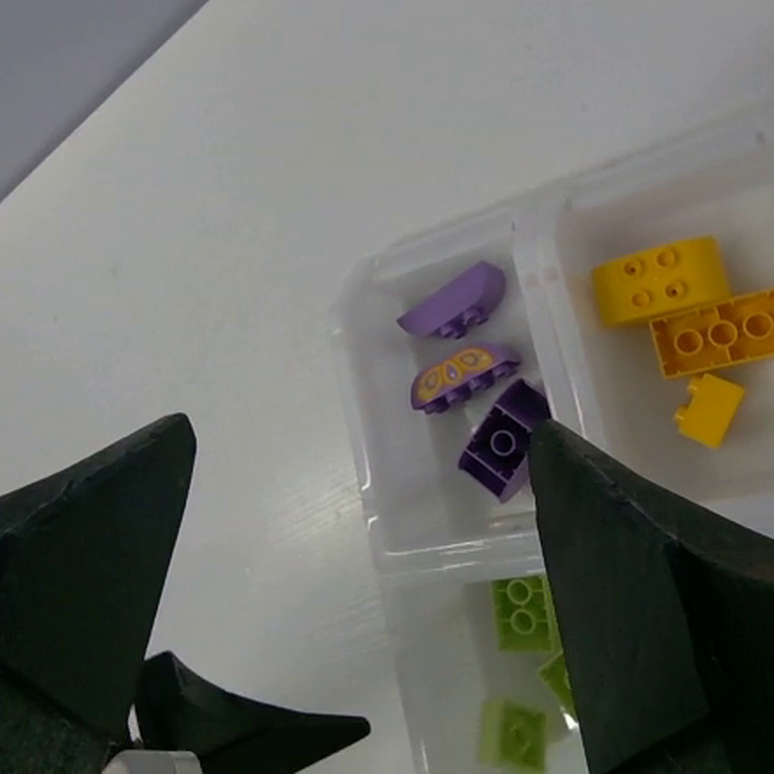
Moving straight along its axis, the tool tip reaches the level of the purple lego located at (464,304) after 0.187 m.
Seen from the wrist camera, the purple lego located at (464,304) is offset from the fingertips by 0.049 m right.
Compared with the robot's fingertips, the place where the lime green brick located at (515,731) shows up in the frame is lower.
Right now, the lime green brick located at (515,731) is 0.300 m from the gripper tips.
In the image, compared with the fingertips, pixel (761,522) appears lower.
